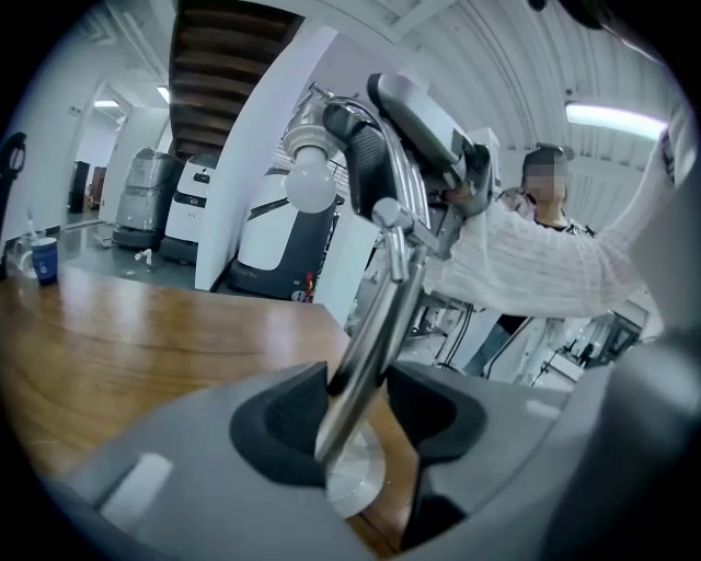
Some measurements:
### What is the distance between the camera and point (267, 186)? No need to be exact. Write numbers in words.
one thousand one hundred thirty-one millimetres

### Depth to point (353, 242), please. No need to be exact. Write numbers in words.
one thousand sixty-one millimetres

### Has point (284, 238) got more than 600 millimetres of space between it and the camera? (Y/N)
Y

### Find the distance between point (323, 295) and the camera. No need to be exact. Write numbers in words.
one thousand one hundred seventy-four millimetres

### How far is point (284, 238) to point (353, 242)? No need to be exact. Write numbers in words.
five hundred ninety-four millimetres

